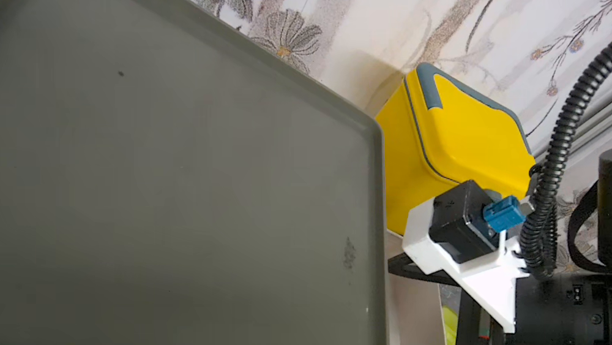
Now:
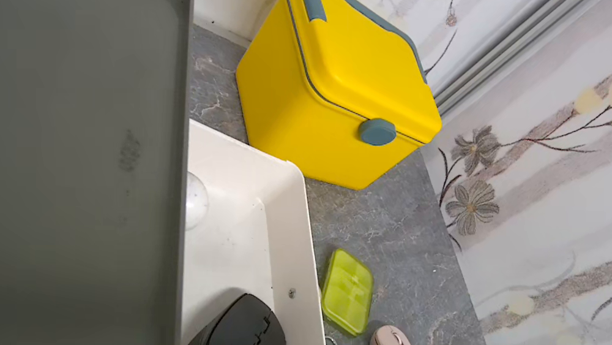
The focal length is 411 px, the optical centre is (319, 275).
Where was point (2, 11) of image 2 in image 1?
[265, 154]
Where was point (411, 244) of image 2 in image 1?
hidden
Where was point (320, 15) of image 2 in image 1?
[437, 104]
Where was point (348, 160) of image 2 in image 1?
hidden
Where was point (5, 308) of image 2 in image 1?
out of view
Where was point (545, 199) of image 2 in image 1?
out of view
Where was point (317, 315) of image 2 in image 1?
out of view
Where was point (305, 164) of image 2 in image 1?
hidden
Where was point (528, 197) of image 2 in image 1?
out of view
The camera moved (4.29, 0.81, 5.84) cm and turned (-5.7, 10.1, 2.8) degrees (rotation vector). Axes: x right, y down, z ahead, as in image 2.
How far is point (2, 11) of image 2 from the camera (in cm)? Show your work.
In image 1: (265, 154)
Lens distortion: small, but non-square pixels can throw off triangulation
Estimated depth ≈ 14.5 cm
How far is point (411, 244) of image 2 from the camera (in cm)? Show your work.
In image 1: hidden, so can't triangulate
Estimated depth ≈ 67.9 cm
